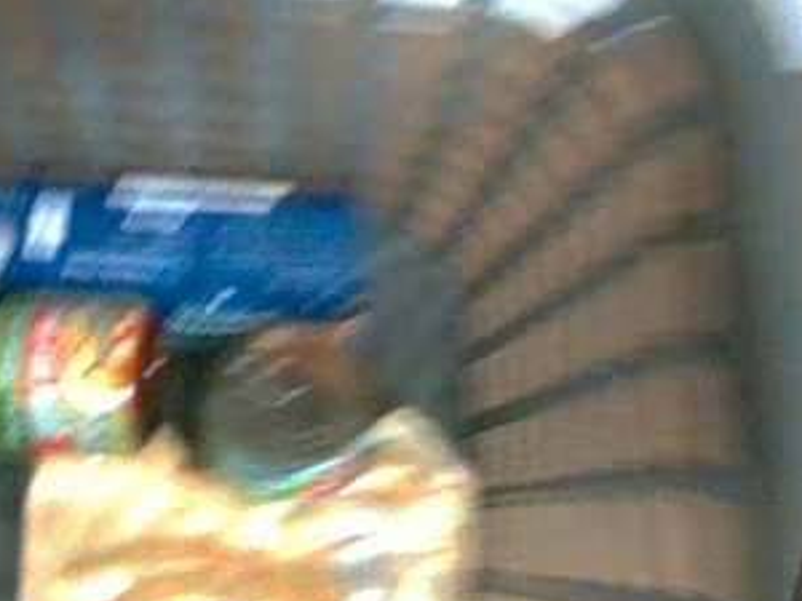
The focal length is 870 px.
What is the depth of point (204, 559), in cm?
38.4
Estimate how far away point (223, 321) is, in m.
0.379
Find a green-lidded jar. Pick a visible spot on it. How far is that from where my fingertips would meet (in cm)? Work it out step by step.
Where the fingertips would meet: at (345, 577), depth ≈ 9.5 cm
Green-lidded jar: at (30, 359), depth ≈ 34.0 cm
Ahead = object depth - fingertip depth = 34.0 - 9.5 = 24.5 cm
Right of the fingertips ≈ -12.4 cm
Down from the fingertips ≈ 0.5 cm
Total distance = sqrt(ahead^2 + right^2 + down^2) = sqrt(24.5^2 + (-12.4)^2 + 0.5^2) = 27.5 cm
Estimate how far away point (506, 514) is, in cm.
36.5
